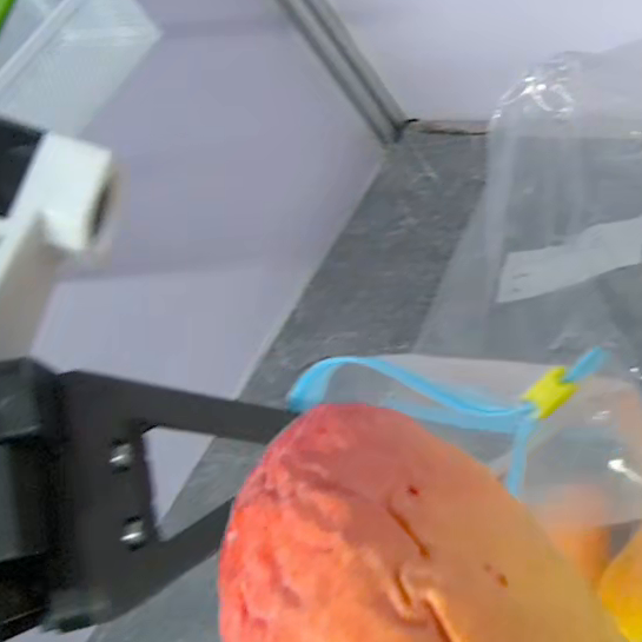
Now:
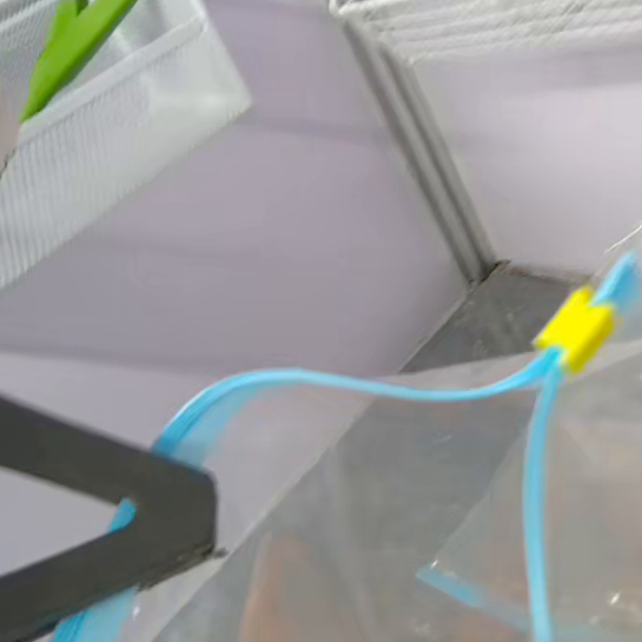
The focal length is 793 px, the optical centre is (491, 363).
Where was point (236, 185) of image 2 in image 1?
[157, 98]
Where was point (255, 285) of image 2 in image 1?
[193, 186]
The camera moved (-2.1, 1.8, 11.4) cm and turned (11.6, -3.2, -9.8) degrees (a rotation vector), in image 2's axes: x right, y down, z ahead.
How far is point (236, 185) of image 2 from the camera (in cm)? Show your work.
In image 1: (157, 98)
Lens distortion: small, but non-square pixels can throw off triangulation
Depth by eye ≈ 65.2 cm
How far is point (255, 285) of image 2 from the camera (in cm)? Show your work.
In image 1: (193, 186)
Lens distortion: small, but non-square pixels can throw off triangulation
Depth by eye ≈ 67.3 cm
